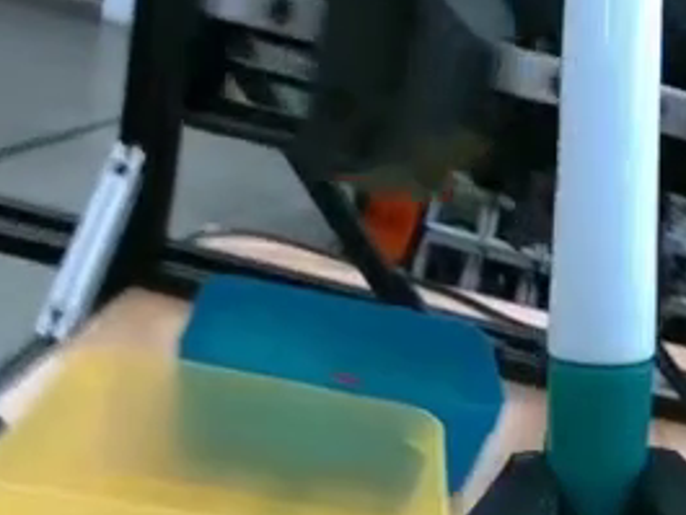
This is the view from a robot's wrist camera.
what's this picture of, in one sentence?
A wrist-camera style view of a white and green marker-like object held upright in front of a yellow bin and a blue box on a light wooden surface.
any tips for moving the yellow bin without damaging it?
Grip it gently by the rim and keep it level, since its walls look thin.
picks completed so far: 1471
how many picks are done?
1471 picks
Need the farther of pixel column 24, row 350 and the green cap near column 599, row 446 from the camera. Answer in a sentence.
Pixel column 24, row 350 is further.
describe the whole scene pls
A light wooden work surface holds a translucent yellow bin in front of a blue box, with a white and green cylinder gripped at the right. Behind them are black frame bars, a silver metal bracket, cables and some blurry equipment with an orange part. A grey floor shows at the upper left.
